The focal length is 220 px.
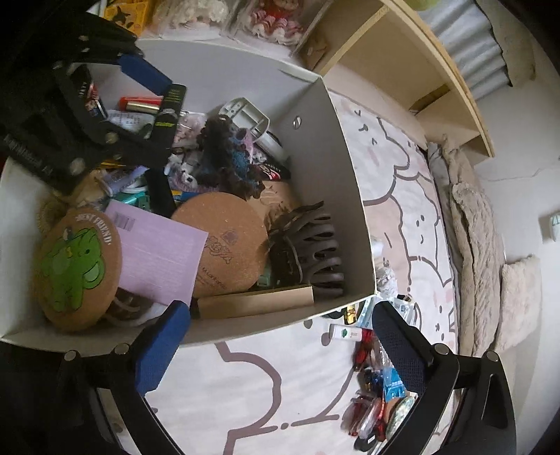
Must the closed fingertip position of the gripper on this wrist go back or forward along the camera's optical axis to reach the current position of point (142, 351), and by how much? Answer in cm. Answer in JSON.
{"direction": "back", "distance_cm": 6.7}

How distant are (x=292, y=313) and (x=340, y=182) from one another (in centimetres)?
13.2

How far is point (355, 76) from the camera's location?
0.522 m

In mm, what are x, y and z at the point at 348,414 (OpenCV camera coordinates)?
(112, 292, 264)

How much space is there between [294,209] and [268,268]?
0.070m

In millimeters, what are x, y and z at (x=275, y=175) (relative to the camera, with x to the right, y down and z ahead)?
(-8, -78, 251)

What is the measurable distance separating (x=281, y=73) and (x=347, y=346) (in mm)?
393

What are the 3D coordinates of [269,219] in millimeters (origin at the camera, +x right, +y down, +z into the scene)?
(-13, -22, 221)

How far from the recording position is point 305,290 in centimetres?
17.8

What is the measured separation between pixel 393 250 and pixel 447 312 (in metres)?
0.357

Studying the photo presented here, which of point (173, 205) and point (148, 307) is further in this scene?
point (173, 205)

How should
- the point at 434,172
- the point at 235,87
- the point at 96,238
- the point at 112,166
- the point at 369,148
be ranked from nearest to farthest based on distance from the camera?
1. the point at 96,238
2. the point at 112,166
3. the point at 235,87
4. the point at 369,148
5. the point at 434,172

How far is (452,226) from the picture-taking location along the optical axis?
58.4 cm

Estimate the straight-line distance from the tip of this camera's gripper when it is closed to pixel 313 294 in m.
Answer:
0.067

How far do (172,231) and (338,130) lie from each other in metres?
0.188

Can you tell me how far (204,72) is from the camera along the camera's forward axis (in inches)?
7.03

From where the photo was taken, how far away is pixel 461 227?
558 millimetres

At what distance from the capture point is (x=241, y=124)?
242mm

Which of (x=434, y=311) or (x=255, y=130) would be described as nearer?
(x=255, y=130)

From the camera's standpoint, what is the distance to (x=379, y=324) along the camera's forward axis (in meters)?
0.097

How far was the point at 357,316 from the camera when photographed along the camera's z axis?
1.070 feet

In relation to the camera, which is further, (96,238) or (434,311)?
(434,311)

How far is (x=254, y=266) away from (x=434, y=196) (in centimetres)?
69.3

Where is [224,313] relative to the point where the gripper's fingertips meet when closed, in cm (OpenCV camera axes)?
(-4.9, 2.3, 3.9)

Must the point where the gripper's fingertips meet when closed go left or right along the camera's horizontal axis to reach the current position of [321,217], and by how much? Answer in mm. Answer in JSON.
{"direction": "right", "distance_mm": 34}

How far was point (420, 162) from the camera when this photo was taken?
59.2cm

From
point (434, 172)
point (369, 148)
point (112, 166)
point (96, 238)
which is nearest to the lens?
point (96, 238)
